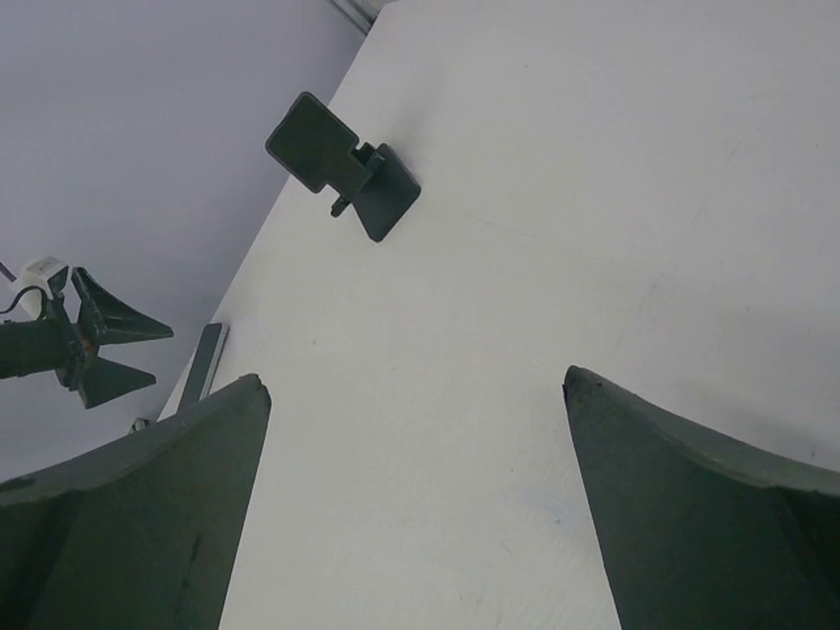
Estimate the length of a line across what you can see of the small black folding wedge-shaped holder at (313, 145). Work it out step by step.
True size ≈ 13.7 cm
Edge pixels: (280, 123), (403, 211)
Size in the image = √((403 − 280)² + (211 − 123)²) = 151 px
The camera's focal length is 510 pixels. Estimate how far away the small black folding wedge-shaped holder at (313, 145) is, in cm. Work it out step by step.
Distance from the camera = focal length × true size / size in the image = 510 × 13.7 / 151 = 46.3 cm
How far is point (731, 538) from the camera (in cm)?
7.0
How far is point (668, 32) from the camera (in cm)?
34.8
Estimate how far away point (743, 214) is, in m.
0.268
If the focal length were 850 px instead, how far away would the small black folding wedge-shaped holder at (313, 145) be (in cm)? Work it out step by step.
Distance from the camera = focal length × true size / size in the image = 850 × 13.7 / 151 = 77.1 cm
